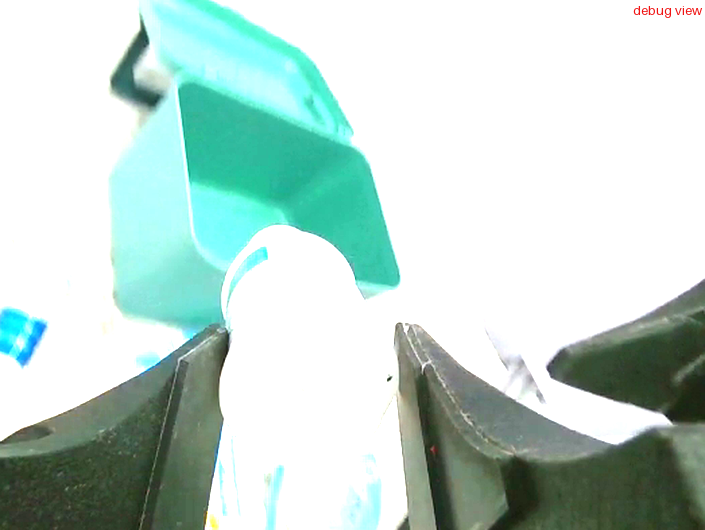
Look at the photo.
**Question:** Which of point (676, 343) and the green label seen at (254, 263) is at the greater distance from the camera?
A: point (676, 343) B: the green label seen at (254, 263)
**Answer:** A: point (676, 343)

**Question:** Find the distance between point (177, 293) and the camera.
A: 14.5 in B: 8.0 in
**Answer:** A: 14.5 in

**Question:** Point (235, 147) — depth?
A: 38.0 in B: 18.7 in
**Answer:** B: 18.7 in

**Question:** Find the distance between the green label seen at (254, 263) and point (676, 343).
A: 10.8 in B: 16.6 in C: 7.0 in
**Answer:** C: 7.0 in

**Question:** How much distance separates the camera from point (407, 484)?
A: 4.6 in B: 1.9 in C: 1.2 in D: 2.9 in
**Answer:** A: 4.6 in

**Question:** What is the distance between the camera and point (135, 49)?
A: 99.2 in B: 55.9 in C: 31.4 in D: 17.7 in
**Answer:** D: 17.7 in

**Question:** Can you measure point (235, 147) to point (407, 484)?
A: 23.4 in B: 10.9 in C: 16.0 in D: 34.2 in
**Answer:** C: 16.0 in

